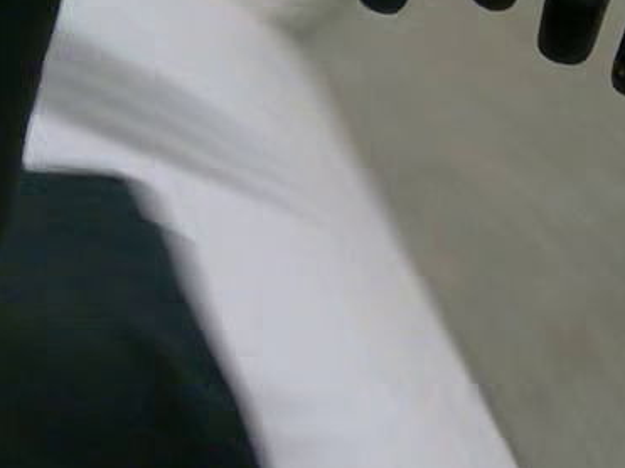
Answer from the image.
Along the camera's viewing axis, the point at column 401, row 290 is 686 millimeters out.
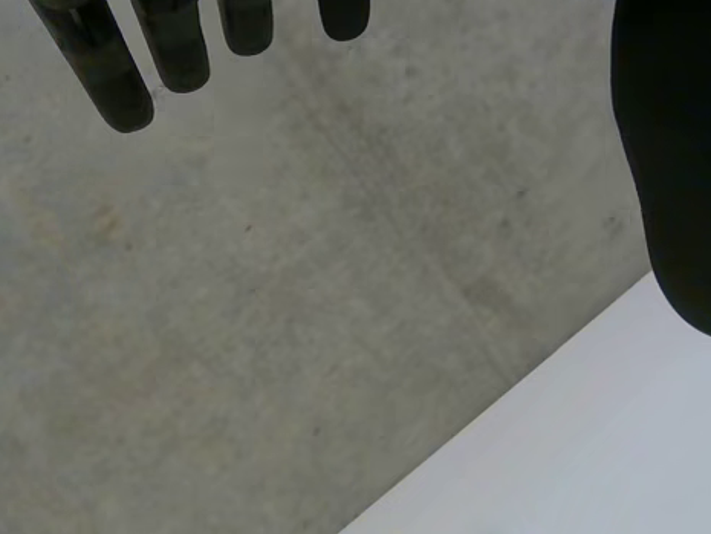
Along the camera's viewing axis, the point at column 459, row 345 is 679 millimeters out.
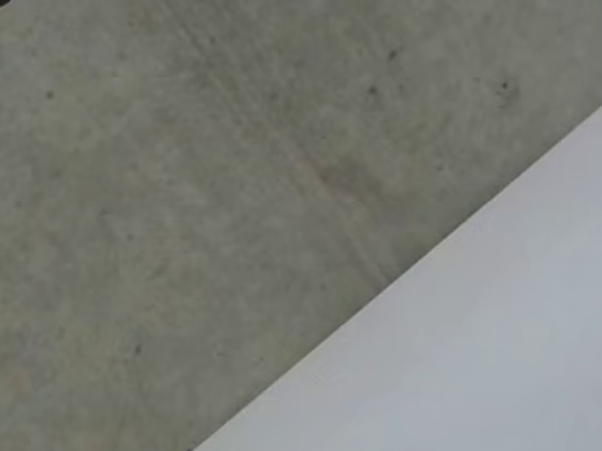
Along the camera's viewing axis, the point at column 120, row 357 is 662 millimeters out.
